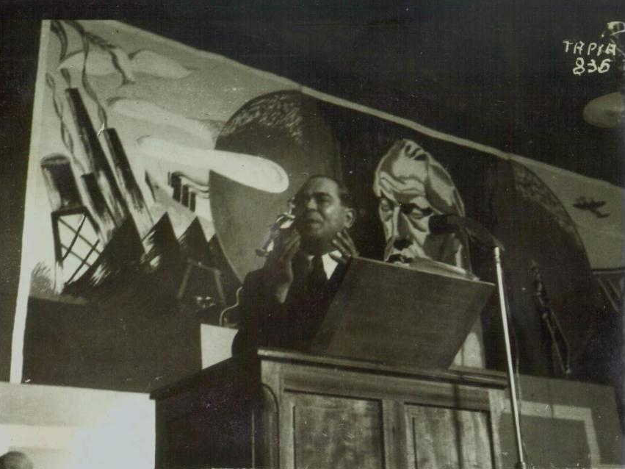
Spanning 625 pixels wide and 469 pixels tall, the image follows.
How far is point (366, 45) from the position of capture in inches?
215

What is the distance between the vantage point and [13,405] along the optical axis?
12.1ft

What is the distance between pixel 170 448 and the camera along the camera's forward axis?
9.78 feet

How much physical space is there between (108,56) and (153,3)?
1.47ft

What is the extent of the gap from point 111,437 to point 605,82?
4649 mm

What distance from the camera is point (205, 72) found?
500 cm

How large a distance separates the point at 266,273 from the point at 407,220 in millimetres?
1368

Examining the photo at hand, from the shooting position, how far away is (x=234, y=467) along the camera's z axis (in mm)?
2557

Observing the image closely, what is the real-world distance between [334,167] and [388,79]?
934 mm

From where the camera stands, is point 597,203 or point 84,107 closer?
point 84,107

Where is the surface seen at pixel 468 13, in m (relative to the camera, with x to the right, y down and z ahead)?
(1.09, -1.54, 5.14)

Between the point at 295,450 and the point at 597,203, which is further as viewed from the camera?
the point at 597,203

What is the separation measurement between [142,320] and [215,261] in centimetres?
63

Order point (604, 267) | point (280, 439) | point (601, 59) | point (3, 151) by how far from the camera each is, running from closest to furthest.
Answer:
point (280, 439)
point (3, 151)
point (601, 59)
point (604, 267)

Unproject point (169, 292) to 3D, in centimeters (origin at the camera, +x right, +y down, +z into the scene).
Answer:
(-85, 35, 436)

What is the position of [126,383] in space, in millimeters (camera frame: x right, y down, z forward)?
(-1022, 818, 4039)

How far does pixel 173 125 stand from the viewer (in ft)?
15.5

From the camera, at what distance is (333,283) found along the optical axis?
2889 mm

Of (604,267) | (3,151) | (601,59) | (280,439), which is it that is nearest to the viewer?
(280,439)

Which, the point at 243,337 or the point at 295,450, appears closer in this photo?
the point at 295,450

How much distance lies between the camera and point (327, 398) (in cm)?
267

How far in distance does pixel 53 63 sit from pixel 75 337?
1.66 metres

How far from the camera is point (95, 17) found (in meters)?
4.67
